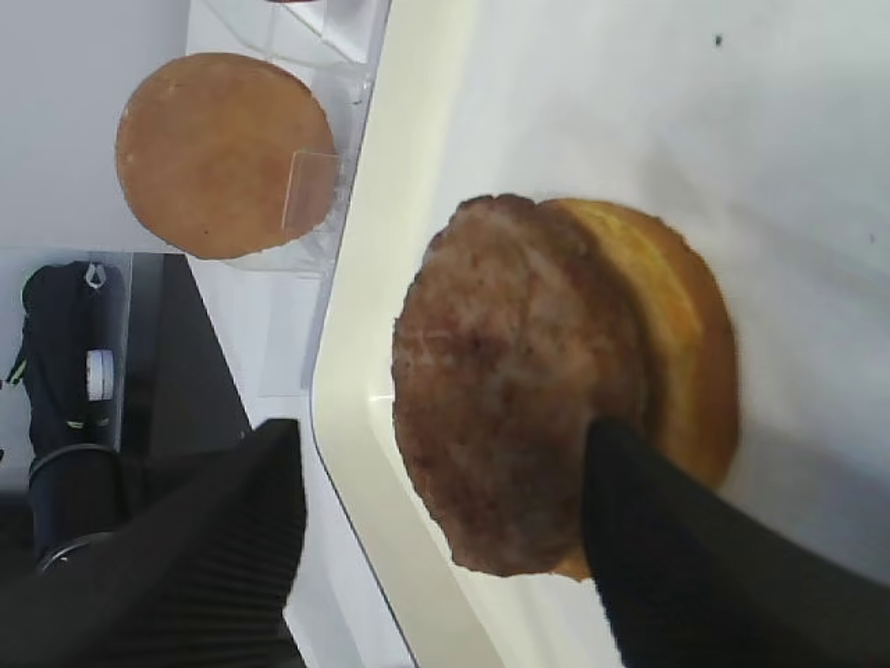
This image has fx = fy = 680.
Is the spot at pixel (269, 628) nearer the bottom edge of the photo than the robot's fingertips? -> Yes.
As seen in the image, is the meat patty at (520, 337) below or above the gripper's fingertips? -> Above.
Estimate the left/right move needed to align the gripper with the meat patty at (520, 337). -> Right: 1.7 cm.
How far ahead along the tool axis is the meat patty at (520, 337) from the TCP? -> 3.6 cm.
